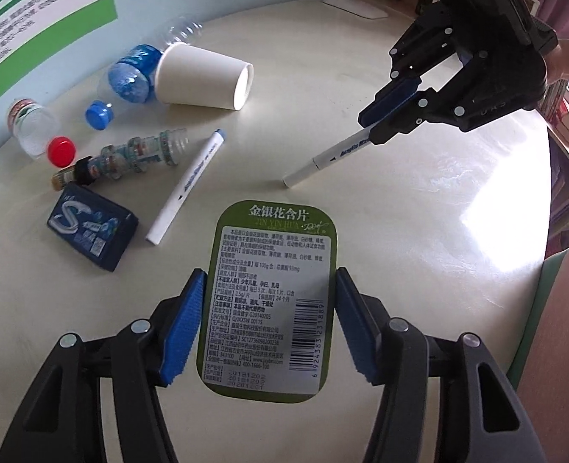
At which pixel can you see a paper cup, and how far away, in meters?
[205, 83], 0.212 meters

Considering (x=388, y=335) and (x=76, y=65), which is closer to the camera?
(x=388, y=335)

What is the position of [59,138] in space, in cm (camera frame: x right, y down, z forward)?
(-22.5, -8.9, 17.6)

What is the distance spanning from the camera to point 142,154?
0.192m

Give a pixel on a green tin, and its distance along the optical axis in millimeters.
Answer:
[269, 300], 108 millimeters

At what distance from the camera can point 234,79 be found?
21.1 centimetres

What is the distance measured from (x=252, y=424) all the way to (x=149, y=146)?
23.1 cm

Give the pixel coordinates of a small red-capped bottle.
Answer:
(36, 129)

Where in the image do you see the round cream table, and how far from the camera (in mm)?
(417,225), 216 mm

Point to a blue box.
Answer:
[92, 232]

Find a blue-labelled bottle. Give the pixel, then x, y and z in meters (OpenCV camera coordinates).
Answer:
[129,78], at (-0.167, -0.163, 0.210)

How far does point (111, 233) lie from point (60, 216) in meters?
0.067

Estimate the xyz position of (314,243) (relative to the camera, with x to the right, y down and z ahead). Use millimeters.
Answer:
(14, 6, 118)

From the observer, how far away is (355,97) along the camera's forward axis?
285 millimetres

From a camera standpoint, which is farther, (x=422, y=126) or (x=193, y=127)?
(x=422, y=126)

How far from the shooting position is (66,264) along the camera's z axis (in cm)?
17.3

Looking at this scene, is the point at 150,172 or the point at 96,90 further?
the point at 96,90

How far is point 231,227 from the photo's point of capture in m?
0.119

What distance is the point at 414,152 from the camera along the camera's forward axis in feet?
0.834

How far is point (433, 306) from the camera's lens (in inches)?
7.32

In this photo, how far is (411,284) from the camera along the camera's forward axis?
0.193m

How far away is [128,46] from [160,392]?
51.1cm

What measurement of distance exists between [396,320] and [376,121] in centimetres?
14.8
